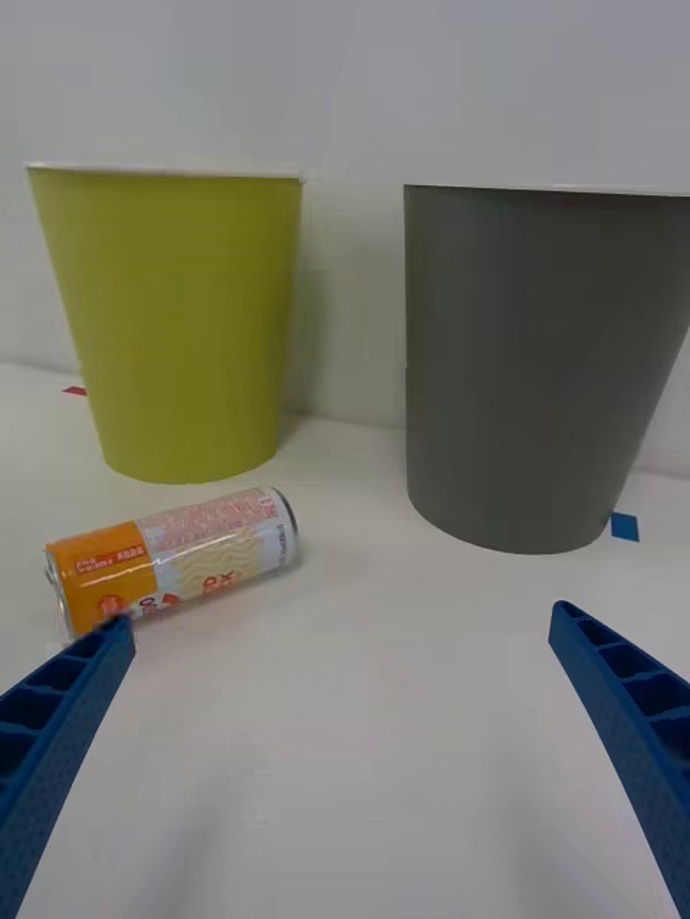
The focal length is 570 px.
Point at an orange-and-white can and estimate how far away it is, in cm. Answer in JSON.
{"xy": [147, 566], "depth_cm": 29.3}
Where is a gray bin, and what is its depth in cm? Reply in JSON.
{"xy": [535, 362], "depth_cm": 32.0}
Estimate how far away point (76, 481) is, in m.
0.45
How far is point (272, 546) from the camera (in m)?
0.33
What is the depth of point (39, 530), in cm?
39.0
